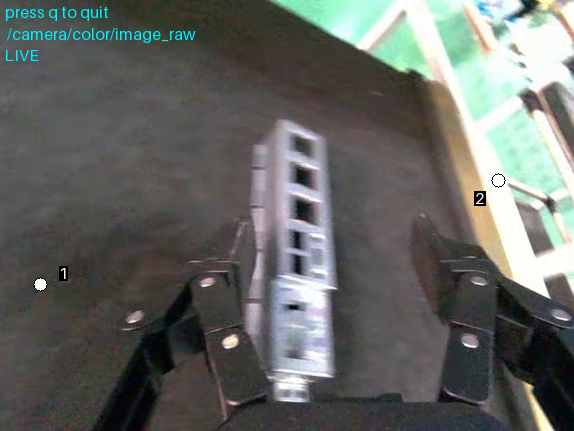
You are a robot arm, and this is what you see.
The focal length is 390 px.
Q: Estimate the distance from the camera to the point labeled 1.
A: 13.7 centimeters.
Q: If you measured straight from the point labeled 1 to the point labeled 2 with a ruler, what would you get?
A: 49.3 centimeters.
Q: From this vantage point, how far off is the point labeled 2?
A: 47.6 centimeters.
